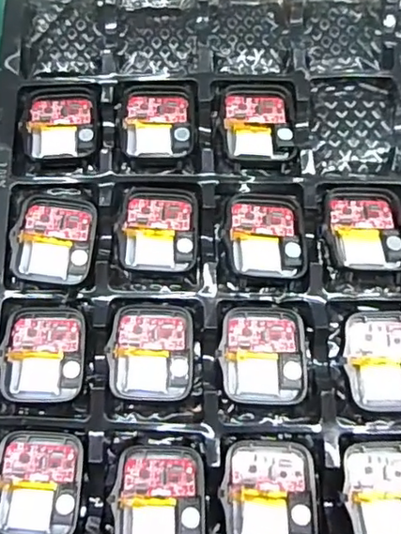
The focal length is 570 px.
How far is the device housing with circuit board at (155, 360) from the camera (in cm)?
25.4
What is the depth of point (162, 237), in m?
0.269
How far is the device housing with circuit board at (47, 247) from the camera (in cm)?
26.9
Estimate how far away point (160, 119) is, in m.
0.285
